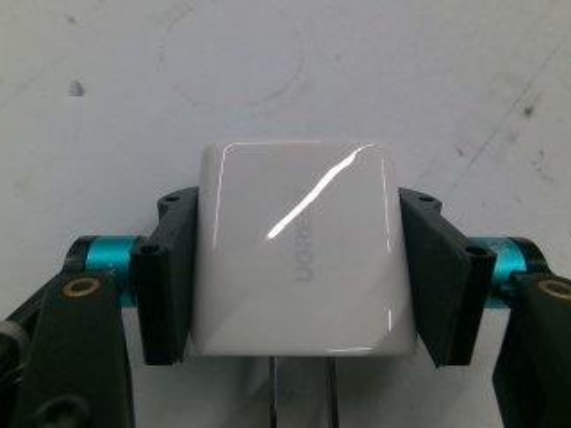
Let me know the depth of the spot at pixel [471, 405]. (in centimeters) 9.8 cm
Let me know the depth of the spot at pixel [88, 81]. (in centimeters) 12.7 cm
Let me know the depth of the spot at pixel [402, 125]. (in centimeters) 12.7 cm
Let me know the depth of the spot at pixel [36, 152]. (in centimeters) 11.6 cm
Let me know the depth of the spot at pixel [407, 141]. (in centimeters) 12.5 cm
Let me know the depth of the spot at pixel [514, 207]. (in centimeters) 11.9 cm
